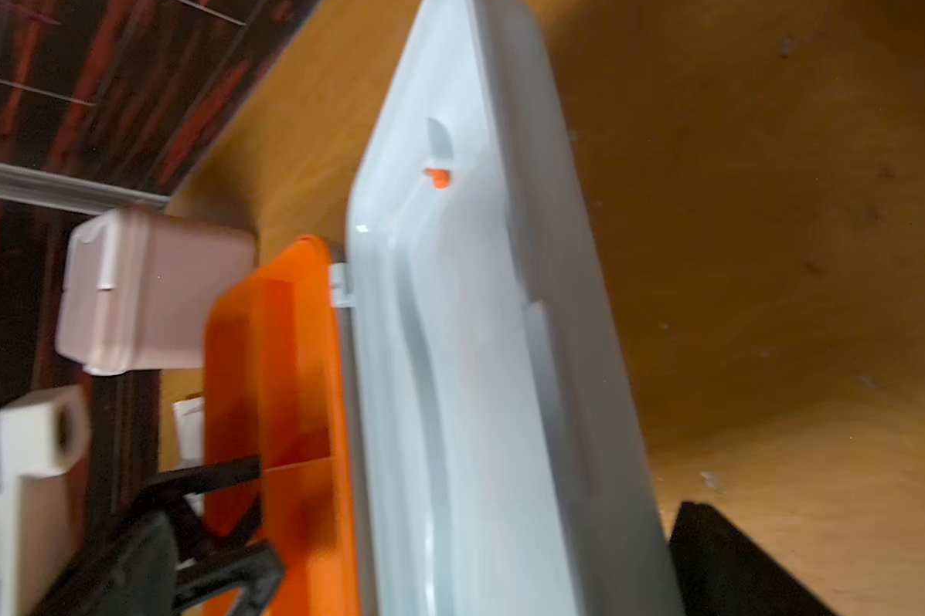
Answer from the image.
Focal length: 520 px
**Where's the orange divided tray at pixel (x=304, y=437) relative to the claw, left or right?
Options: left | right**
left

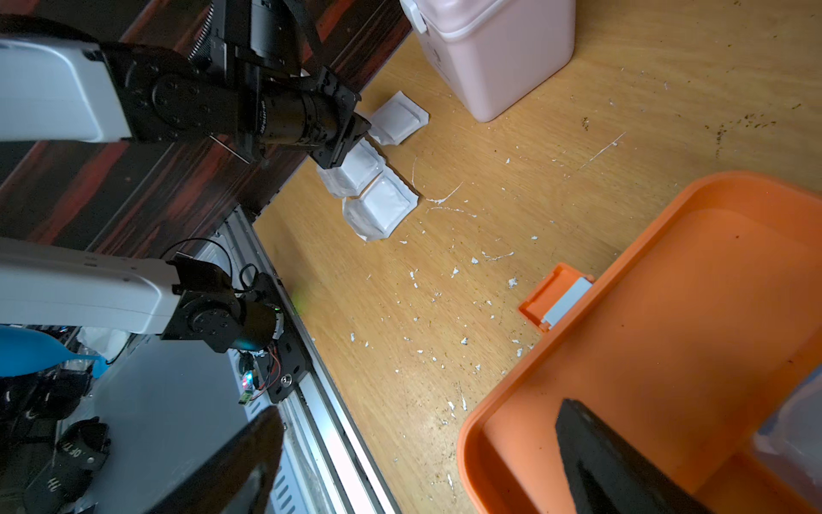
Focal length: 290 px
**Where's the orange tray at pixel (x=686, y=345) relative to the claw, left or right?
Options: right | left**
right

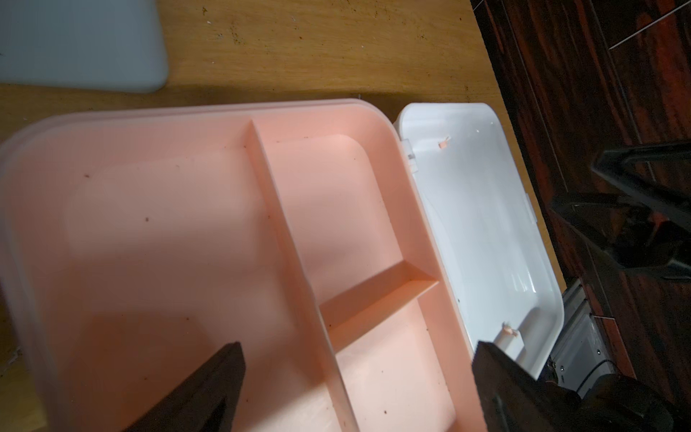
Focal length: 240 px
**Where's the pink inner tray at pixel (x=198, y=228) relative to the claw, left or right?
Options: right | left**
left

